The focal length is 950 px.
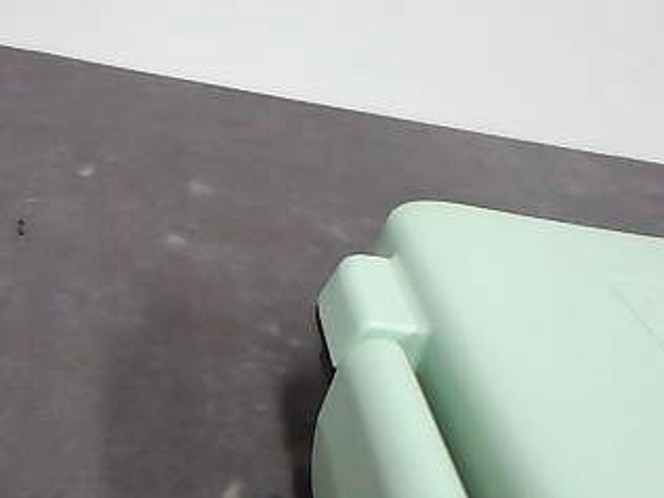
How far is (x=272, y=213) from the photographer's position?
1.744ft

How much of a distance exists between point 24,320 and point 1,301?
1.5 centimetres

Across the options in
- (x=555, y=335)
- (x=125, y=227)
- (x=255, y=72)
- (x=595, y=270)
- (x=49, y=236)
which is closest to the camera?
(x=555, y=335)

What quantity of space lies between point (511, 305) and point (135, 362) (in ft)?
0.50

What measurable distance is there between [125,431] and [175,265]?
13.0cm

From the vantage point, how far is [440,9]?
28.32 inches

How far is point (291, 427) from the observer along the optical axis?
36.0 cm

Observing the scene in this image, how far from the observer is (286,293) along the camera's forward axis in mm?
453

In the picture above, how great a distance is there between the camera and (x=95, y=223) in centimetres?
46.3

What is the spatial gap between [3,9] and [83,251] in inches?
11.68

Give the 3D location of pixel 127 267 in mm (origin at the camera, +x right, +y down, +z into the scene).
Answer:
(-94, 9, 433)

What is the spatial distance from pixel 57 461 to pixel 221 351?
0.329ft

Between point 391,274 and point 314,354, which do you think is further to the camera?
point 314,354

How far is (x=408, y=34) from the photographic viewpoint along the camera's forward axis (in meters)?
0.72

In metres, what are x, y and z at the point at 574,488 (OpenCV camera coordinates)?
(0.055, 0.055, 0.222)

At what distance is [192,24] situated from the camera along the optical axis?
68.7cm

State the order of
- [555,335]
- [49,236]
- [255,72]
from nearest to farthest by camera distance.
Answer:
1. [555,335]
2. [49,236]
3. [255,72]

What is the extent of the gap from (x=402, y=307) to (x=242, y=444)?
0.290 feet

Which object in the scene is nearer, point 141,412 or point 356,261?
point 356,261

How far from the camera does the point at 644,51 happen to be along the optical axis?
769 mm

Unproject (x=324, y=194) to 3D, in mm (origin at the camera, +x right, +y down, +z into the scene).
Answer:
(-5, -33, 573)

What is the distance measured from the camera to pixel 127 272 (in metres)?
0.43

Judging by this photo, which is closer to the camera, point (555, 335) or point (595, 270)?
point (555, 335)
